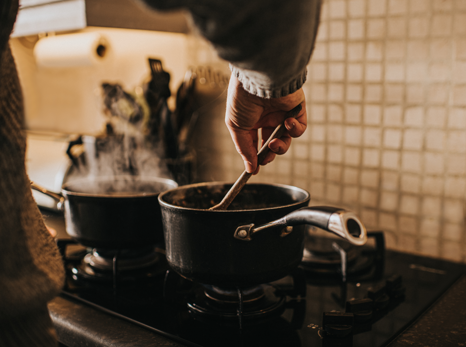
Q1. How long is the ribbed sleeve cuff near x=265, y=88 in actual size in cm? Reply in plain English.
A1. That's around 7.7 cm.

Q2. Which sits closer to the camera, the wooden spoon near x=260, y=159 or the metal pot handle near x=317, y=219, in this frame? Reply in plain English.
A2. Closer: the metal pot handle

